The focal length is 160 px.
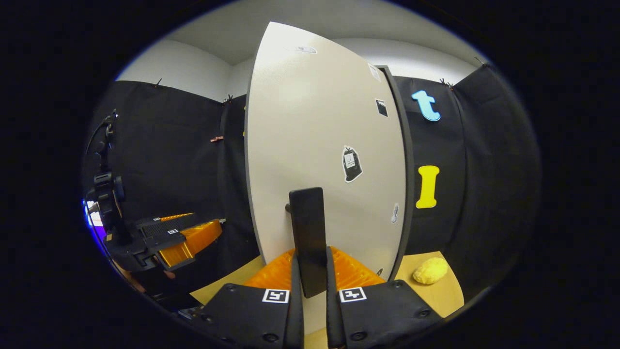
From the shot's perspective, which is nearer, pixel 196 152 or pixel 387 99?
pixel 387 99

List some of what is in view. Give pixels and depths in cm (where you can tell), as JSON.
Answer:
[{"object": "door", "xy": [319, 126], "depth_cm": 15.1}, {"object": "table", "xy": [443, 293]}]

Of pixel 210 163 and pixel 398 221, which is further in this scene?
pixel 210 163

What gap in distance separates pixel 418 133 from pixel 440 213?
0.621 m

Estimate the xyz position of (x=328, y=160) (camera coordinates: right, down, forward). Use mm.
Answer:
(18, -21, 156)

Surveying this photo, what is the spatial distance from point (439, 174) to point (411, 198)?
733 mm

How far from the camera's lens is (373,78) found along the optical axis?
247mm

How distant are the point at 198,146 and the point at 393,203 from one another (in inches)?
34.38

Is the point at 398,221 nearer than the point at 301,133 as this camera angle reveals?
No

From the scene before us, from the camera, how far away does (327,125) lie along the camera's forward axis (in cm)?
15.7

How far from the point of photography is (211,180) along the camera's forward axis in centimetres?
73.1

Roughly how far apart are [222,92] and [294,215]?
1317mm

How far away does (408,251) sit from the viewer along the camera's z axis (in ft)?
2.720

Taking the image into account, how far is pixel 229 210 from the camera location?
2.584 feet

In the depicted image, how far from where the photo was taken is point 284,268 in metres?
0.095

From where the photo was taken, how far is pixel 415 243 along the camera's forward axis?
0.812 meters

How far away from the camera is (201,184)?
682mm

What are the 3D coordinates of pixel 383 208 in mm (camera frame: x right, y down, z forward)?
(124, 59, 239)
